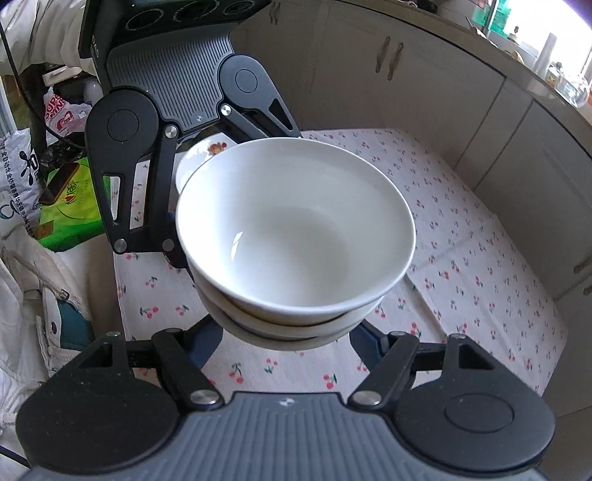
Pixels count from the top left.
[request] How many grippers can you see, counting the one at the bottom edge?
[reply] There are two grippers in view.
[request] Which is farther away in this picture, the spot at 76,171 or the spot at 248,243?
[reply] The spot at 76,171.
[request] What depth would a depth sensor at the camera report for the green packet at 67,192?
[reply] 22.0 inches.
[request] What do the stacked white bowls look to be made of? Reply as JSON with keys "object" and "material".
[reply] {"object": "bowls", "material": "ceramic"}
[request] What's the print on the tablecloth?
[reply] It has small red cherry-like motifs scattered over a white background.
[request] Tell me if the spot at 499,234 is nearer to the camera than 30 inches. (Y/N)
[reply] Y.
